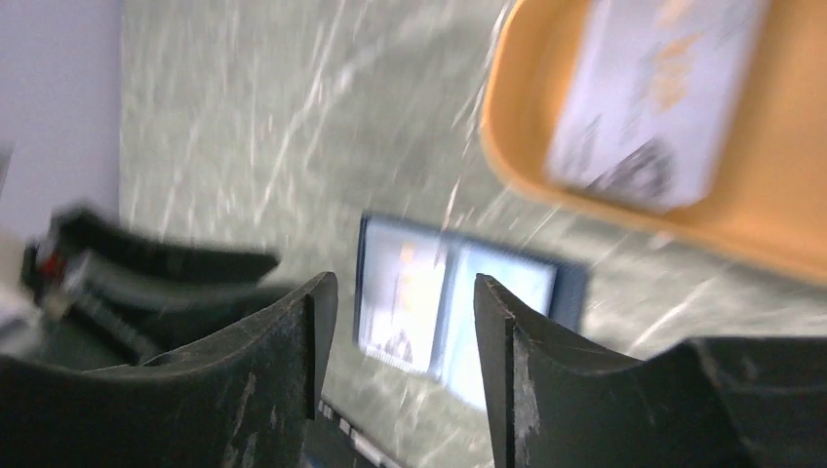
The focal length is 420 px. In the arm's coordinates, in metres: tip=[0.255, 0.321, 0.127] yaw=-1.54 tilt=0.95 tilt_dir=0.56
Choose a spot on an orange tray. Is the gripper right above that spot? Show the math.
Orange tray: at (759, 219)
Spot straight below the gripper: (526, 250)
Error right in the picture ≈ 0.104 m
Error up in the picture ≈ 0.021 m
Picture right, in the arm's axes = (cos(yaw), sin(yaw)) = (cos(-1.54), sin(-1.54)) = (0.031, -1.000)
Picture up, in the arm's axes = (-sin(yaw), cos(yaw)) = (1.000, 0.031)
Move = error right · picture right + error up · picture up = 0.104 · (0.031, -1.000) + 0.021 · (1.000, 0.031) = (0.024, -0.103) m
Goal = tip + move = (0.255, 0.321) + (0.024, -0.103) = (0.279, 0.218) m
Distance to move = √(0.024² + (-0.103)²) = 0.106 m
Lined up (within 0.02 m)? 0.106 ≥ 0.02, so no
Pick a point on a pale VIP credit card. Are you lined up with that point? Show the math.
Pale VIP credit card: at (667, 48)
Spot straight below the gripper: (526, 250)
Error right in the picture ≈ 0.070 m
Error up in the picture ≈ 0.091 m
Picture right, in the arm's axes = (cos(yaw), sin(yaw)) = (cos(-1.54), sin(-1.54)) = (0.031, -1.000)
Picture up, in the arm's axes = (-sin(yaw), cos(yaw)) = (1.000, 0.031)
Move = error right · picture right + error up · picture up = 0.070 · (0.031, -1.000) + 0.091 · (1.000, 0.031) = (0.093, -0.067) m
Goal = tip + move = (0.255, 0.321) + (0.093, -0.067) = (0.348, 0.254) m
Distance to move = √(0.093² + (-0.067)²) = 0.115 m
Lined up (within 0.02 m)? 0.115 ≥ 0.02, so no
